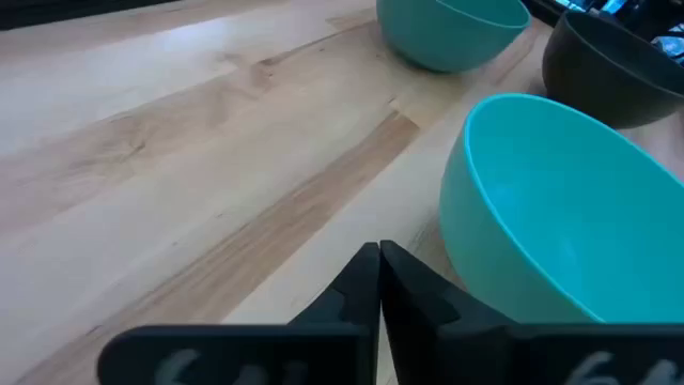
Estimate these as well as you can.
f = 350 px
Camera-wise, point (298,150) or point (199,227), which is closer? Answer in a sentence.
That's point (199,227).

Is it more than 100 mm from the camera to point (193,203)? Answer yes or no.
yes

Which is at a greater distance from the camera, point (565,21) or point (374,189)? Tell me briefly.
point (565,21)

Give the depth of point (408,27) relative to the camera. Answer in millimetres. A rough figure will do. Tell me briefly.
299 mm from the camera.

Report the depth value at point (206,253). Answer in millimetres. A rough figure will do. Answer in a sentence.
The depth is 165 mm.

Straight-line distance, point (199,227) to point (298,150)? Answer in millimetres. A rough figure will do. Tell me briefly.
~82 mm

